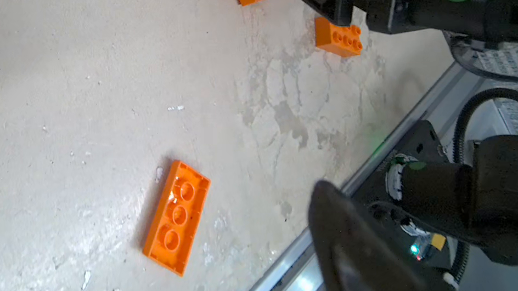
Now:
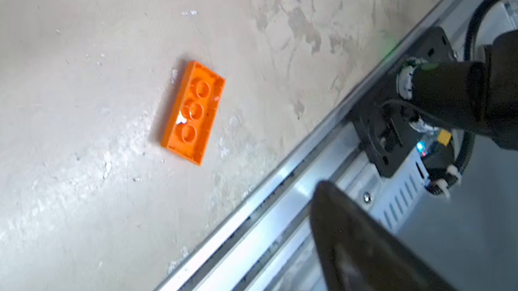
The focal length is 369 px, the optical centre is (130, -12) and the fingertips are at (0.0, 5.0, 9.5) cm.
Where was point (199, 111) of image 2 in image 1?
[182, 214]
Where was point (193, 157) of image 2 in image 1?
[176, 266]
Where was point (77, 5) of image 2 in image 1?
[65, 101]
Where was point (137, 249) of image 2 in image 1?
out of view
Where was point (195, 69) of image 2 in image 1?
[180, 169]
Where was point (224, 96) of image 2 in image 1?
[209, 198]
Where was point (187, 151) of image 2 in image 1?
[169, 259]
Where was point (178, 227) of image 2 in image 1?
out of view
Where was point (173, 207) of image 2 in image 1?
out of view
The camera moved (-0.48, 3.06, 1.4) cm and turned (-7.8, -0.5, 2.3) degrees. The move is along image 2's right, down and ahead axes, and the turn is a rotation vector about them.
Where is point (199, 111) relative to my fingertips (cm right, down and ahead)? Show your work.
Same point in image 1: (182, 214)
Lens distortion: small, but non-square pixels can throw off triangulation
Depth by eye ≈ 27.9 cm
Right of the camera ≈ 5.2 cm
Down from the camera ≈ 8.7 cm
Offset = (right, down, depth) - fingertips = (5.2, 8.7, 27.9) - (0.0, 5.0, 9.5) = (5.2, 3.7, 18.4) cm
Between the fingers? no
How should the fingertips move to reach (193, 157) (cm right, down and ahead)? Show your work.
Same point in image 1: (176, 266)
Lens distortion: small, but non-square pixels can throw off triangulation
Depth by eye ≈ 27.2 cm
Right of the camera ≈ 4.7 cm
Down from the camera ≈ 11.7 cm
Offset = (right, down, depth) - fingertips = (4.7, 11.7, 27.2) - (0.0, 5.0, 9.5) = (4.7, 6.7, 17.7) cm
Between the fingers? no
